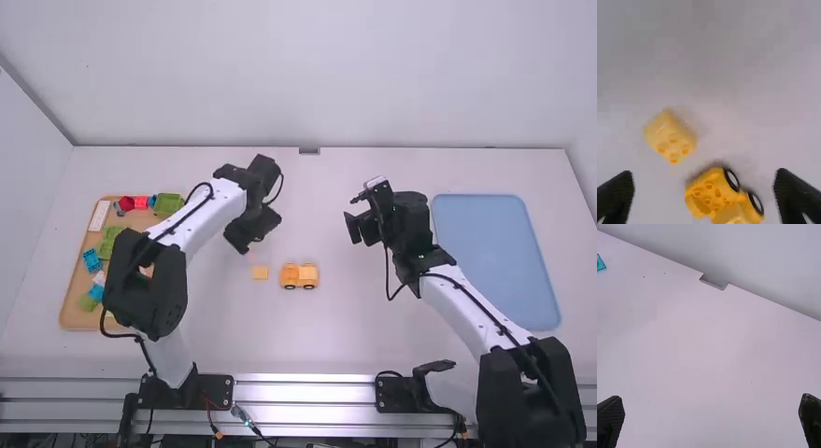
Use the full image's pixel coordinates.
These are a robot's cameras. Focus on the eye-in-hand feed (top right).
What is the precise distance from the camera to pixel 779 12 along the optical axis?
0.467 ft

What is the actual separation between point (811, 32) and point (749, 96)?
7.1cm

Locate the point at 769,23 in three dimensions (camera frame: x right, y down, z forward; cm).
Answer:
(4.8, -7.0, 14.5)

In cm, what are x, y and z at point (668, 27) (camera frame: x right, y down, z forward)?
(-3.3, -6.9, 14.6)

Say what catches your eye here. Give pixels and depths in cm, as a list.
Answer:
- small block [671, 138]: 16.5 cm
- vehicle [711, 193]: 18.8 cm

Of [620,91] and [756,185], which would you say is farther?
[756,185]

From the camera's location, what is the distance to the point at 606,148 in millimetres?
193

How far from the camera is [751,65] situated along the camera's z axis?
15.8cm

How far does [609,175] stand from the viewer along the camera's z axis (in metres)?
0.208

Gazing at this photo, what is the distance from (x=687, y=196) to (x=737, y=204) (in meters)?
0.054

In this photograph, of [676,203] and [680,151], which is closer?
[680,151]

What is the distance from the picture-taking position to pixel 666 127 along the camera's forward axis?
16.2cm

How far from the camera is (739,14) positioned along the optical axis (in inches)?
5.62

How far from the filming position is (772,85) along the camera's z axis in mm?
165

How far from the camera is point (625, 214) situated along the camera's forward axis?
8.3 centimetres

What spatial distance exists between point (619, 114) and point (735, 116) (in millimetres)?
113

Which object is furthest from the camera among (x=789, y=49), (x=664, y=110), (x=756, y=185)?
(x=756, y=185)
